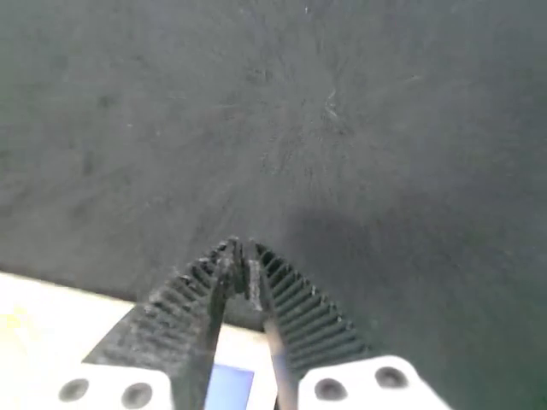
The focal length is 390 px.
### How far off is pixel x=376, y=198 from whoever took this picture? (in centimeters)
about 16.1 centimeters

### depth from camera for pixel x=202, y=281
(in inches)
about 4.3 inches

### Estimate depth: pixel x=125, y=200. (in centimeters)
about 16.0 centimeters

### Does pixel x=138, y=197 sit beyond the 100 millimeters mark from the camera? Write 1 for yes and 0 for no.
1

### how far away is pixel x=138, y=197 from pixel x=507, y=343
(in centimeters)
about 16.2 centimeters

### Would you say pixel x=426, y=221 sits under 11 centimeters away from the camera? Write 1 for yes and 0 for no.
0

